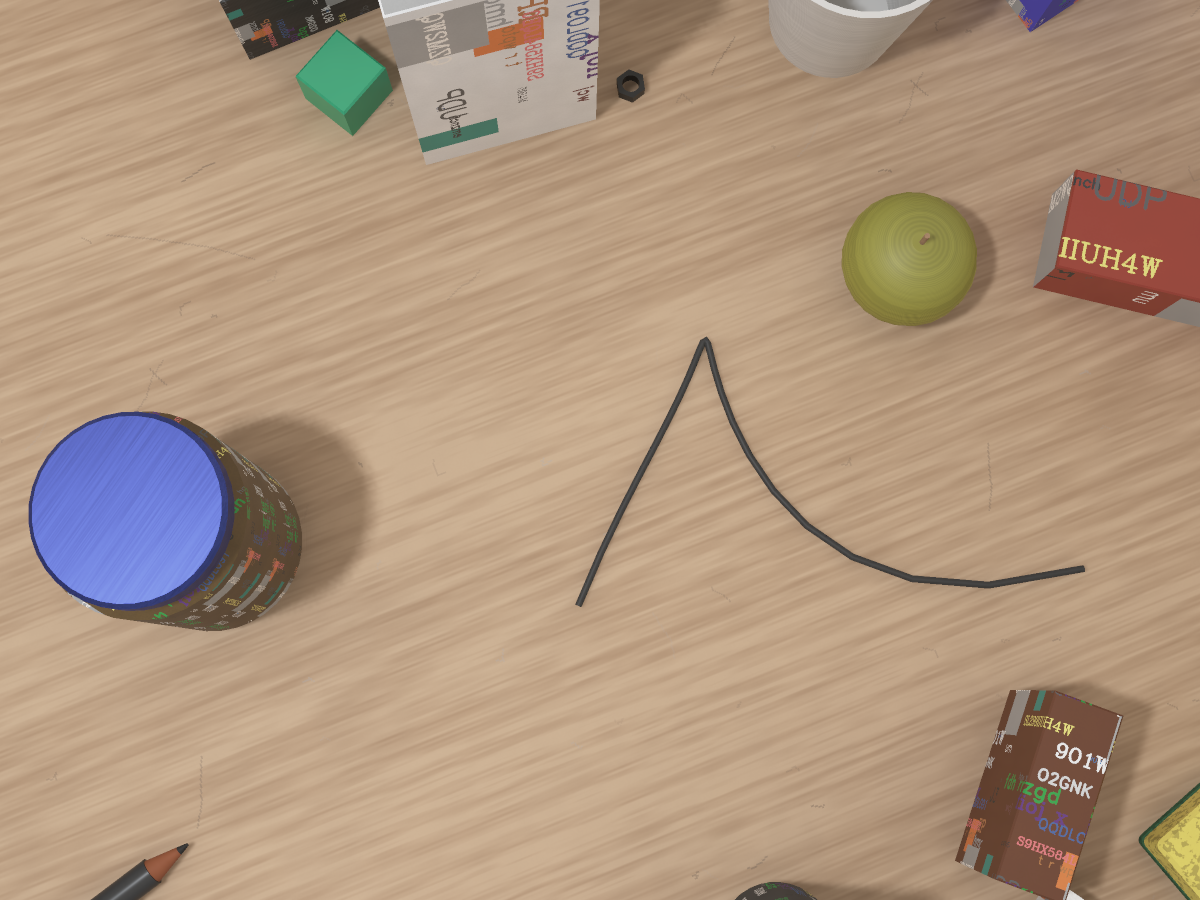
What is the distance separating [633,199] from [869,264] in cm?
12.4

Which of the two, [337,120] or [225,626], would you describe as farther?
[337,120]

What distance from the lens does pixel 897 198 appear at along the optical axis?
0.709 meters

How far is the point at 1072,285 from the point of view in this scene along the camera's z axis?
0.734 m

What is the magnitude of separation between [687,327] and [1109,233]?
0.200 metres

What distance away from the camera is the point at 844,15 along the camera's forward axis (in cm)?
66.7

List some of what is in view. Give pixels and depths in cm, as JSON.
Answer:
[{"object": "jar", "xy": [163, 524], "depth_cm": 58.1}, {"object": "nut", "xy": [630, 77], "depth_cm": 76.0}]

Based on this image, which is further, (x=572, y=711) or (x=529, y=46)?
(x=572, y=711)

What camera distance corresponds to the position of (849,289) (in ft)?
2.375

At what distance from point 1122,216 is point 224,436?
1.417 feet

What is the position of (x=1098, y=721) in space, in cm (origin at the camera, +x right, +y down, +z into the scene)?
(20.9, 11.4, 65.1)

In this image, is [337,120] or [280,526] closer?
[280,526]

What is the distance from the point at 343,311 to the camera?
29.33 inches

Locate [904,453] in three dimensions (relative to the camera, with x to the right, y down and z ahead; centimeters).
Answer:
(14.5, 0.2, 73.9)

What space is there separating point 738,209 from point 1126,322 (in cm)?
19.5

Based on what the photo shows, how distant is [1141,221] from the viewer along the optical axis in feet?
2.352

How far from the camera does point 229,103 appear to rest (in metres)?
0.760

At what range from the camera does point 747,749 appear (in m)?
0.717
